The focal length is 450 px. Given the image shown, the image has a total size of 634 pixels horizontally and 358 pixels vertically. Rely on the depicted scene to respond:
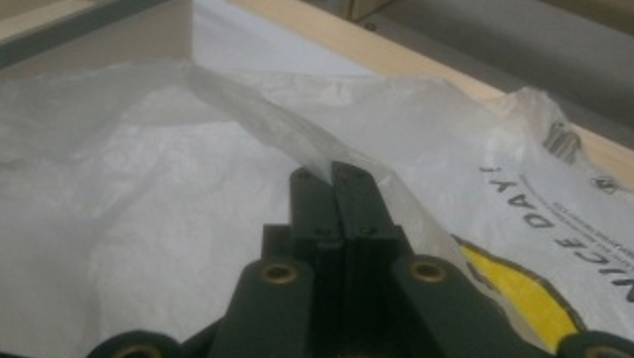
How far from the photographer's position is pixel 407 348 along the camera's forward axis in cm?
7.1

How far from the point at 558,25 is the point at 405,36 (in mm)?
783

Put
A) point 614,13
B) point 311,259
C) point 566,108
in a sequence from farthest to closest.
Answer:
point 566,108
point 614,13
point 311,259

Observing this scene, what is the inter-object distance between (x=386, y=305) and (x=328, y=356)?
0.015m

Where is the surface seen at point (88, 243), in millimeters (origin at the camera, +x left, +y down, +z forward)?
(137, 38, 259)

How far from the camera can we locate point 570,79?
179.2cm

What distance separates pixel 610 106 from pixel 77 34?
189.0 centimetres

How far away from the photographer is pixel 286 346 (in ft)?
0.186

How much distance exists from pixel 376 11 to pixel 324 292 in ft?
6.618

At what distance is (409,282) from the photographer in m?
0.070

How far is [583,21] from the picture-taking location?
214.6 cm

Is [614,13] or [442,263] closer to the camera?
[442,263]

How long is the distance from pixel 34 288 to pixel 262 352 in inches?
9.37

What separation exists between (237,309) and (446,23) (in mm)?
2095

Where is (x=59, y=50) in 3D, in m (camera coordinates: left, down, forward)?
(0.160, -0.080, 0.265)

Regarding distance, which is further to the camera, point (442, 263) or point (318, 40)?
point (318, 40)

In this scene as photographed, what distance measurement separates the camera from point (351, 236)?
0.080 meters

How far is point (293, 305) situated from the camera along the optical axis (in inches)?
2.52

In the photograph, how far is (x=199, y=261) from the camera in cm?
26.2

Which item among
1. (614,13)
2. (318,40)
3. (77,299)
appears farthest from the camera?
(614,13)

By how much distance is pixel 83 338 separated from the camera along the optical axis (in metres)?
0.224

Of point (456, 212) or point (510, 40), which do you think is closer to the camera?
point (456, 212)

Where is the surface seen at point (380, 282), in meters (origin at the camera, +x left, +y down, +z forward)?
(-0.011, 0.018, 0.081)
